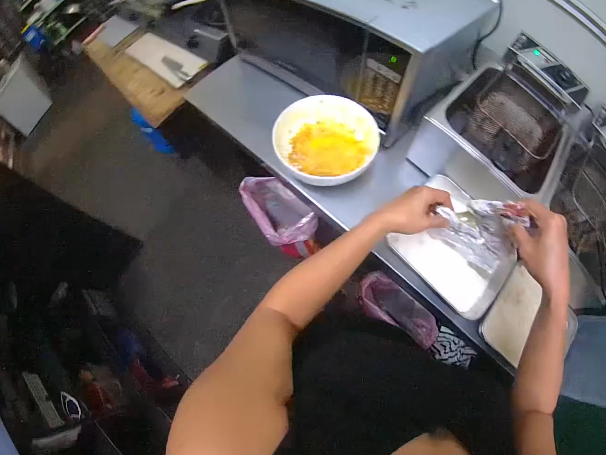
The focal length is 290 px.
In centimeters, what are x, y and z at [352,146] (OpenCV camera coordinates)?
(10.2, -17.4, 58.3)

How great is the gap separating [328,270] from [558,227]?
292 millimetres

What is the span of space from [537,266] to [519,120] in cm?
46.5

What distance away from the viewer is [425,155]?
0.57 meters

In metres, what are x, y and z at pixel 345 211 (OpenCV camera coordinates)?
(0.086, -0.033, 0.570)

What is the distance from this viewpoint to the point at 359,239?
0.37 metres

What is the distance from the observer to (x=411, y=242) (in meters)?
0.49

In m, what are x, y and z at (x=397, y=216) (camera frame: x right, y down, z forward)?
(0.126, -0.016, 0.369)

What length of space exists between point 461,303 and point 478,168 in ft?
0.99

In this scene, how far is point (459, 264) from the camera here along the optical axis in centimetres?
49.6

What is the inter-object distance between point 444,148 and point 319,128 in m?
0.28

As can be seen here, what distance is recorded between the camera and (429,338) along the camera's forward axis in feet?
2.10

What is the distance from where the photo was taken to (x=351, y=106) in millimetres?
558

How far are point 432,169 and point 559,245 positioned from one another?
0.38 m

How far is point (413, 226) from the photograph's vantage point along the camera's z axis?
37.4 cm

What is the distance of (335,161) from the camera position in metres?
0.58

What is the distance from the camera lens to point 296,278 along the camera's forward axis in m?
0.36

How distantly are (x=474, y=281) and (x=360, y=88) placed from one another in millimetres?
446
